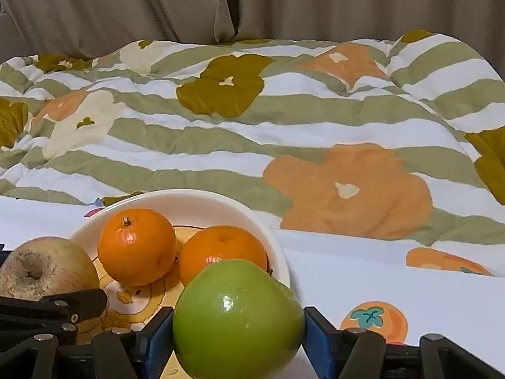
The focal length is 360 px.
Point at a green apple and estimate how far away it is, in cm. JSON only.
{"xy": [239, 323], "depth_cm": 11.2}
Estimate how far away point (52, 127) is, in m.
0.926
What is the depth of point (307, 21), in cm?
103.6
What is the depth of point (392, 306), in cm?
22.9
